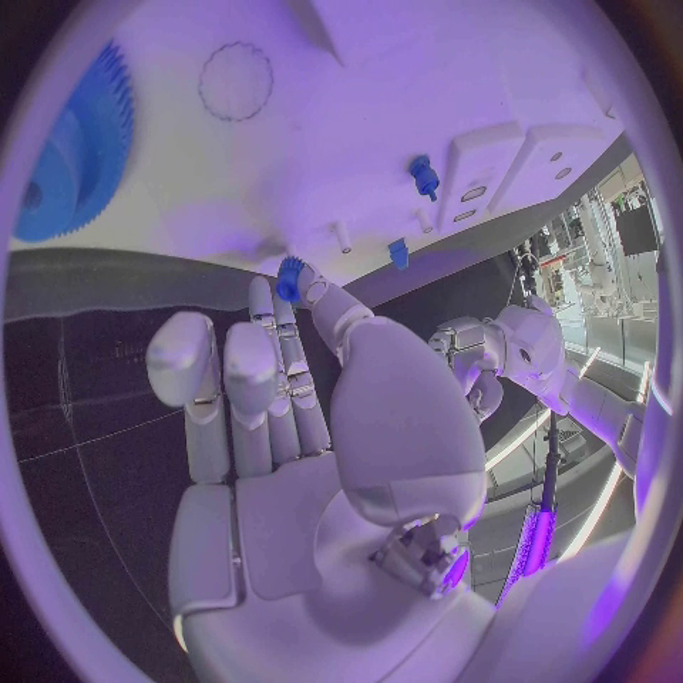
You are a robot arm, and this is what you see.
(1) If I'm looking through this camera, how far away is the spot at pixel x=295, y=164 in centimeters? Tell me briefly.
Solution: Close to 7.7 centimeters.
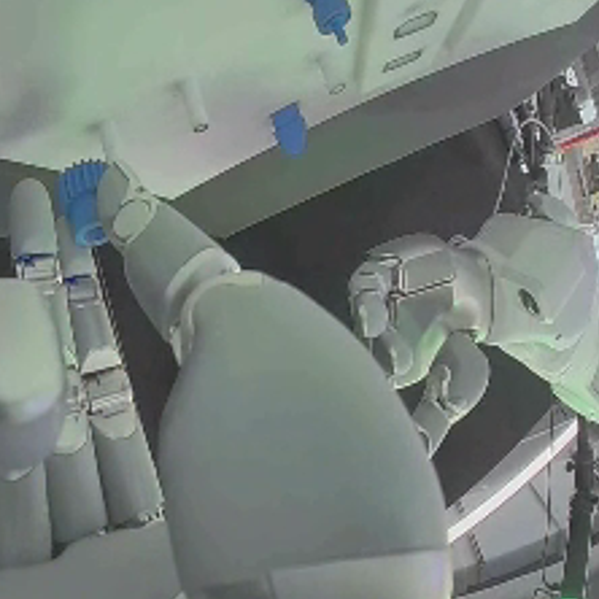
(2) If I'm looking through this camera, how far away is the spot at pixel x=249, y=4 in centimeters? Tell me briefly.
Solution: Close to 12.2 centimeters.
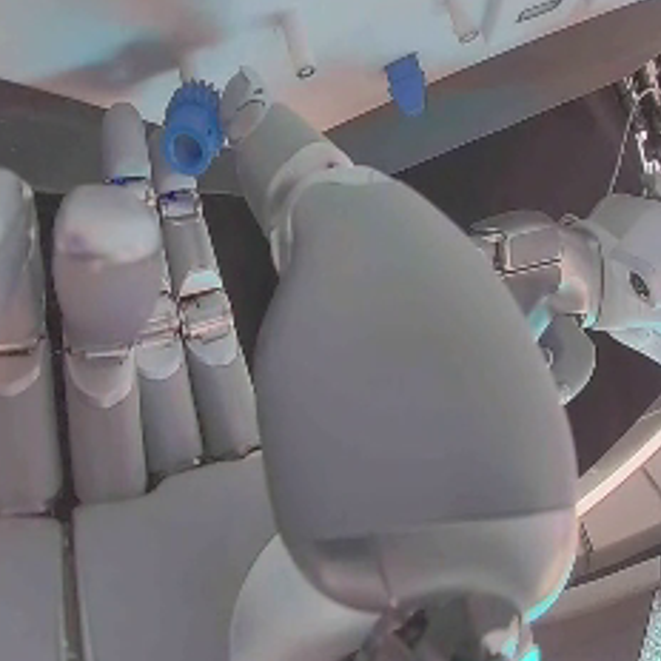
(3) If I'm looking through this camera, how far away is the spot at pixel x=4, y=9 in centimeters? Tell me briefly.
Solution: Close to 5.9 centimeters.
